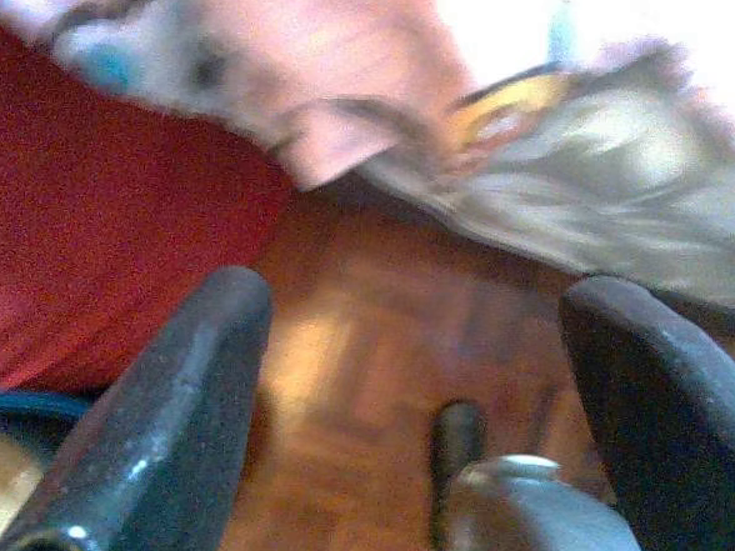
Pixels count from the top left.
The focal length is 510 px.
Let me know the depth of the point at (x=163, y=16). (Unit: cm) 23.8 cm.
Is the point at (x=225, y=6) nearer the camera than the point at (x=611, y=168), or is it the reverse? The point at (x=225, y=6).
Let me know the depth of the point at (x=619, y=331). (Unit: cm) 7.7 cm.
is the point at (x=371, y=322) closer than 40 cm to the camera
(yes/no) No.
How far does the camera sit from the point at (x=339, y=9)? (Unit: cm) 21.2 cm.
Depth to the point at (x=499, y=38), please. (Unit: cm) 19.7 cm.
